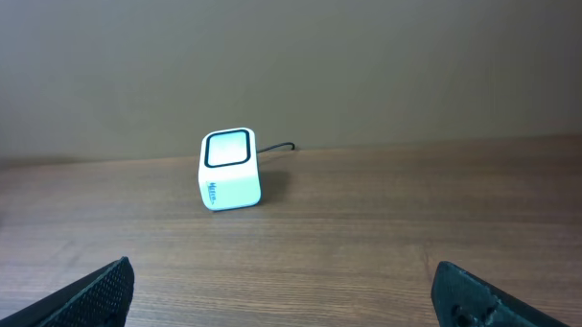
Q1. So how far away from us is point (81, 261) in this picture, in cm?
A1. Its depth is about 40.3 cm.

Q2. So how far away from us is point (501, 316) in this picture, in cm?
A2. Its depth is about 6.7 cm.

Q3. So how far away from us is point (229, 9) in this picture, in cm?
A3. Its depth is about 53.1 cm.

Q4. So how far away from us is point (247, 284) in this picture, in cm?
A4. Its depth is about 33.7 cm.

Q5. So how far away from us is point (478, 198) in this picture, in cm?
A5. Its depth is about 42.1 cm.

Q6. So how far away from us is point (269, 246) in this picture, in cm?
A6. Its depth is about 38.5 cm.

